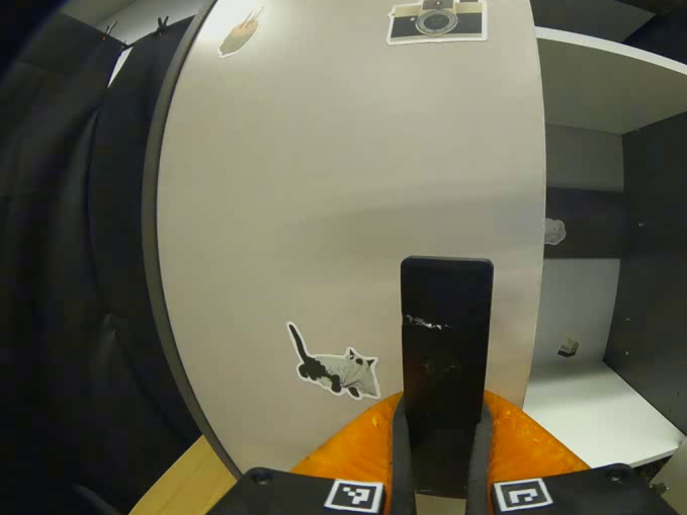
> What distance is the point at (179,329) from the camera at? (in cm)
approx. 20.1 cm
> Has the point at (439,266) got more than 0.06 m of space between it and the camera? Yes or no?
yes
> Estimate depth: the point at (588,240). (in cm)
approx. 37.5 cm
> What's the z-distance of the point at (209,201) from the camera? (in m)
approx. 0.173 m
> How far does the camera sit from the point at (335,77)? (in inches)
approx. 5.5 in
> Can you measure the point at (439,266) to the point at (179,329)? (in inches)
approx. 7.5 in
